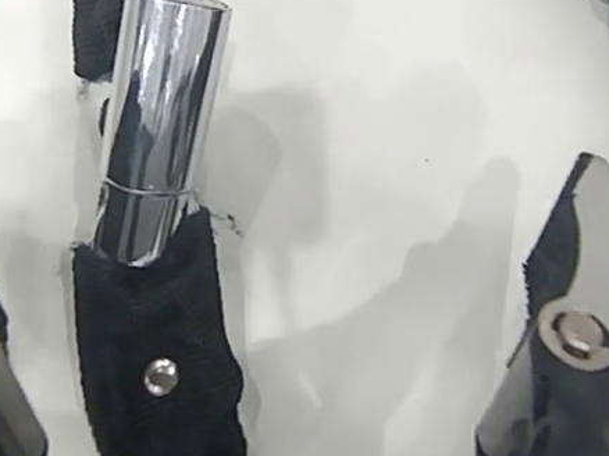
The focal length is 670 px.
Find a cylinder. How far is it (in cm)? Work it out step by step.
Position in the image: (173, 39)
Edges: (106, 120), (204, 138)
Size in the image = sqrt((204 - 106)^2 + (138 - 120)^2) = 100 px
True size: about 1.7 cm
Depth = focal length * true size / size in the image = 670 * 1.7 / 100 = 11.4 cm
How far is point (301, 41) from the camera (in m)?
0.155
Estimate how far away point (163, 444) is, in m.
0.120
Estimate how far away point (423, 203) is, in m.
0.150
